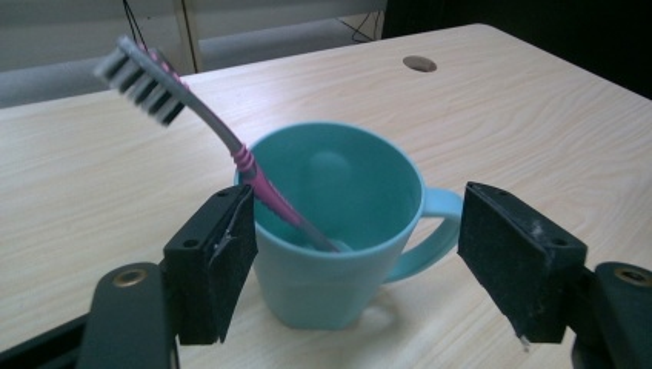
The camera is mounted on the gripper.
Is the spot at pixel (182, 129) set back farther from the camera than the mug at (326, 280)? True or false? True.
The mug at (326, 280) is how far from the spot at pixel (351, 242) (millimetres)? 88 millimetres.
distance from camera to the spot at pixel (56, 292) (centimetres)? 20.4 centimetres.
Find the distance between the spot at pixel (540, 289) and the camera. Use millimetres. 69 millimetres.
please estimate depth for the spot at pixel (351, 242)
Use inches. 9.2 inches.
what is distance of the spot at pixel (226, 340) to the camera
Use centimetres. 19.5 centimetres.
